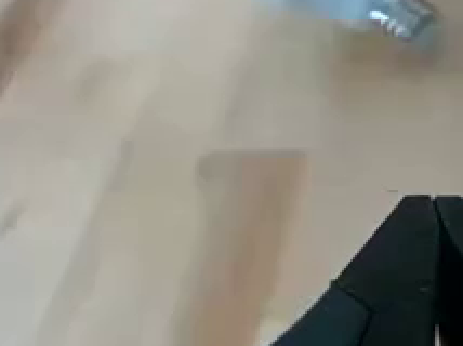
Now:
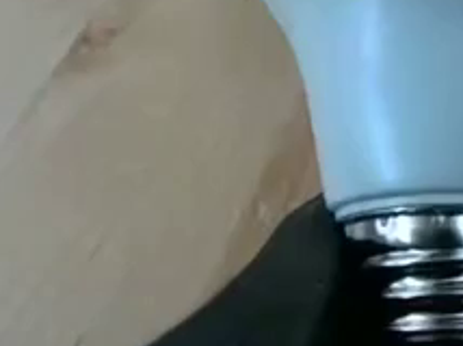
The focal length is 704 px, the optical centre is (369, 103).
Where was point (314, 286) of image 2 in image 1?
on the gripper
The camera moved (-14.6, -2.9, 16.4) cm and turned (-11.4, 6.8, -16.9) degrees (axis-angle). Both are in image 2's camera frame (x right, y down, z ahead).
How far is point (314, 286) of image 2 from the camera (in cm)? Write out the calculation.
Same point in image 1: it moves with the camera, so can't triangulate
Depth ≈ 7.3 cm
